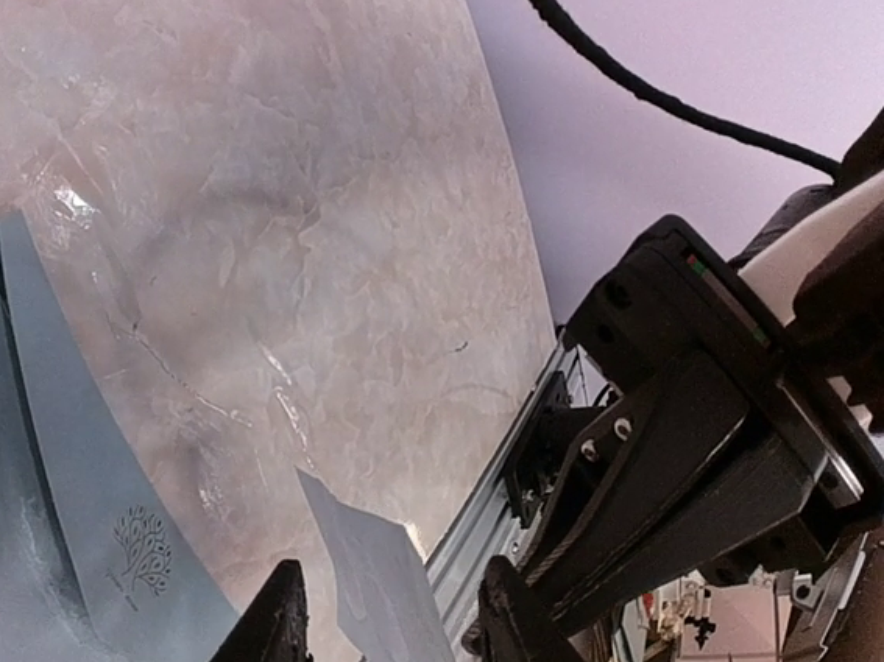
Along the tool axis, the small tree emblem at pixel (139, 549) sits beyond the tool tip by 4.0 centimetres.
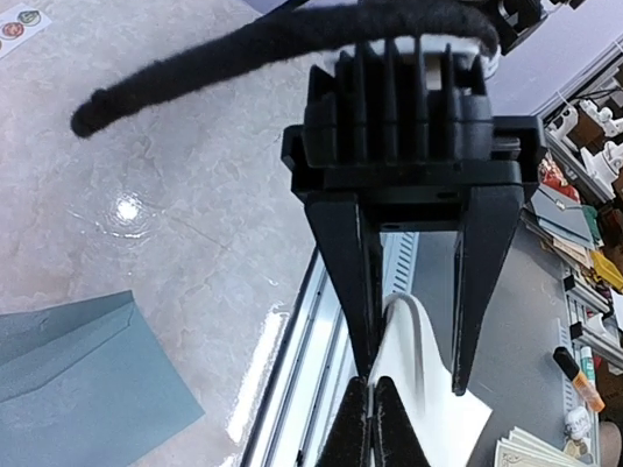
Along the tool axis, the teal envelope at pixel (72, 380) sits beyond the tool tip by 8.4 centimetres.
